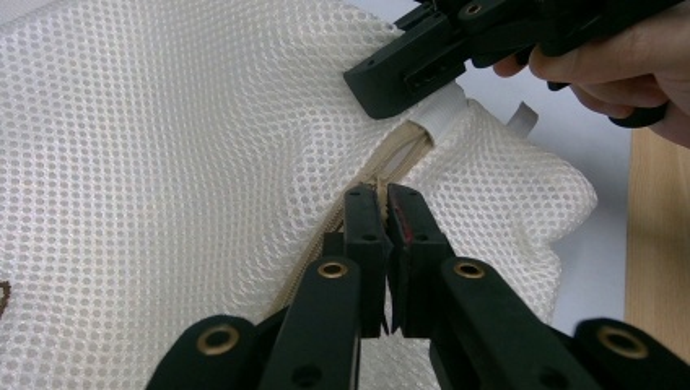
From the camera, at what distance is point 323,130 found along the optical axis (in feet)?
0.504

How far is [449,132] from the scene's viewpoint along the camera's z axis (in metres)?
0.154

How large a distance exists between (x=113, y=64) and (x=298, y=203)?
0.123 metres

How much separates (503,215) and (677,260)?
0.463ft

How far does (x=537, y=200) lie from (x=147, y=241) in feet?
0.581

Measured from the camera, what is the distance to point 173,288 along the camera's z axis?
0.503 feet

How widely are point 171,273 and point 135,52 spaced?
11.0 cm

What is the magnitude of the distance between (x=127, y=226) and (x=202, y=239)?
0.117ft

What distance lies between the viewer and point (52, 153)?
162 mm

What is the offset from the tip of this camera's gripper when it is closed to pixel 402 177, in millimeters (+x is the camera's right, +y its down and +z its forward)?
(13, -14, 27)

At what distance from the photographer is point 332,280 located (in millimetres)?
67

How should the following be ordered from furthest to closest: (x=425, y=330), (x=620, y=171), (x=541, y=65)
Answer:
(x=620, y=171) → (x=541, y=65) → (x=425, y=330)

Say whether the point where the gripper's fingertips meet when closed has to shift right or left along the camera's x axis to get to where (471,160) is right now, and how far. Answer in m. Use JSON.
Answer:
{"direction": "right", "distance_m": 0.046}

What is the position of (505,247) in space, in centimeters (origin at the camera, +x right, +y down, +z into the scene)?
(6.6, 2.2, 14.4)

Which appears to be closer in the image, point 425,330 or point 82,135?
point 425,330

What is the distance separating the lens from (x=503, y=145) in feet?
0.533

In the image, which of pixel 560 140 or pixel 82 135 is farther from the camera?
pixel 560 140

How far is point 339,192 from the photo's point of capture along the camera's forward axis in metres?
0.127

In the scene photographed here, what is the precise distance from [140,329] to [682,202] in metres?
0.327

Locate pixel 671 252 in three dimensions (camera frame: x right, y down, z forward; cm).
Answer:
(19.4, 3.4, 20.9)

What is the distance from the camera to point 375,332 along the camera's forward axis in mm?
79

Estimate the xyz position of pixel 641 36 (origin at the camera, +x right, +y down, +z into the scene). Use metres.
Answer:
(0.102, -0.054, 0.120)

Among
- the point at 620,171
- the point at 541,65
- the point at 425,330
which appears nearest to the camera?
the point at 425,330

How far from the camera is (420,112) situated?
149 mm

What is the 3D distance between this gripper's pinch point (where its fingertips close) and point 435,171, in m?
0.047

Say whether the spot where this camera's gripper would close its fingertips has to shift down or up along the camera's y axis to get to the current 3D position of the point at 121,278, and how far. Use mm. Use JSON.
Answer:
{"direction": "down", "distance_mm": 29}

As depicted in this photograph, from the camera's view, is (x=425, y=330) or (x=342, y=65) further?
(x=342, y=65)
